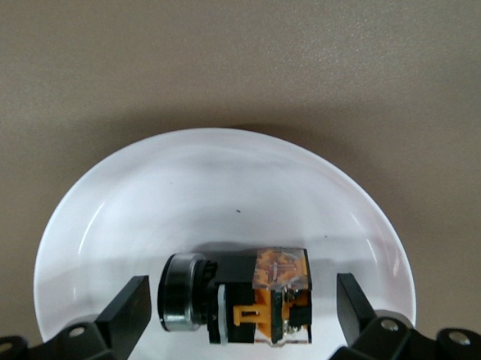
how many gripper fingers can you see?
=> Two fingers
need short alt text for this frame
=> Gripper over component on dish
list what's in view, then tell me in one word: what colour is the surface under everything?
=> Brown
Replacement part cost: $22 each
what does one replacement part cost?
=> One replacement part costs $22.
